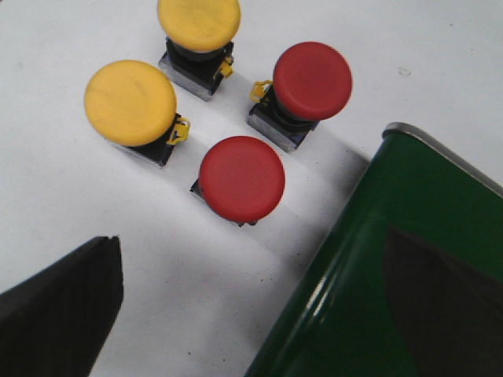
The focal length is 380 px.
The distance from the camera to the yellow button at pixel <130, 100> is 16.5 cm.
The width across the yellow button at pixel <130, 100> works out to 3.7 cm.
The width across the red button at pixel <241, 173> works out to 3.7 cm.
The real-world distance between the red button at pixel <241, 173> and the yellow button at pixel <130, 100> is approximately 5.7 cm.
